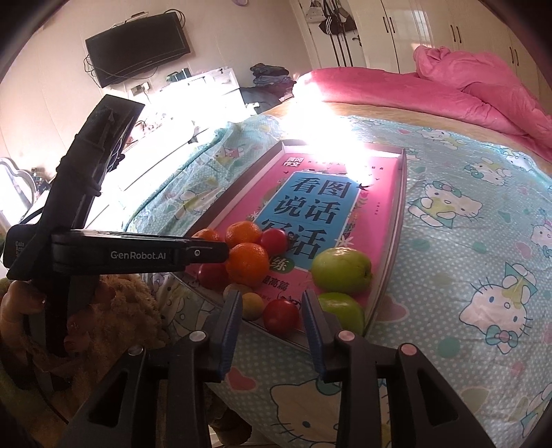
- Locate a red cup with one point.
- No red cup in this image
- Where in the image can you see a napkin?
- Can't see any napkin
- Edge to edge, how wide is the small tomato near (281, 315) in cm? Spell it out.
- Three centimetres
